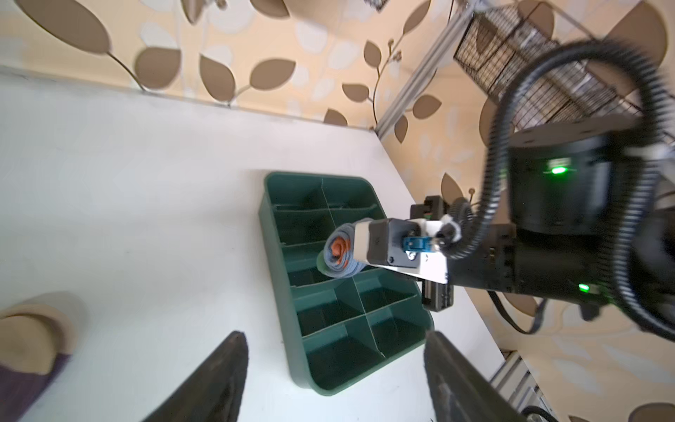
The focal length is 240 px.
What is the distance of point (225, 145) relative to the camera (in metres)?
0.483

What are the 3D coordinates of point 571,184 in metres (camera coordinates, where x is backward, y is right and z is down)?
(-0.146, 0.146, -0.015)

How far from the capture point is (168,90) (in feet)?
1.629

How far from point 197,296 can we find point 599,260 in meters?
0.410

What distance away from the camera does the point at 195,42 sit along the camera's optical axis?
17.73 inches

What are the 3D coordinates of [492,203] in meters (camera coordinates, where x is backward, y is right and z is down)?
(-0.131, 0.087, -0.004)

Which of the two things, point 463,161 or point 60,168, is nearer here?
point 60,168

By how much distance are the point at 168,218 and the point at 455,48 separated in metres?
0.784

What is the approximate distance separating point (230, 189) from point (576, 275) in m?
0.462

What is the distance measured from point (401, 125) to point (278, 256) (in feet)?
2.171

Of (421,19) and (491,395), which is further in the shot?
(421,19)

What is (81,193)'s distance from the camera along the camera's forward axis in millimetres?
321

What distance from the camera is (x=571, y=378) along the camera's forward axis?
1.701 ft

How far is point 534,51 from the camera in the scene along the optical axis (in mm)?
497

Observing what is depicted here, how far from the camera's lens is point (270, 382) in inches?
12.34

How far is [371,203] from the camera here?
0.498m

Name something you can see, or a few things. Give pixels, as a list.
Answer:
- flat sock (31, 339)

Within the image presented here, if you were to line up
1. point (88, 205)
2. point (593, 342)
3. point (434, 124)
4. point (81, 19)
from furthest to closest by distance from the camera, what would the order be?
point (434, 124), point (593, 342), point (81, 19), point (88, 205)
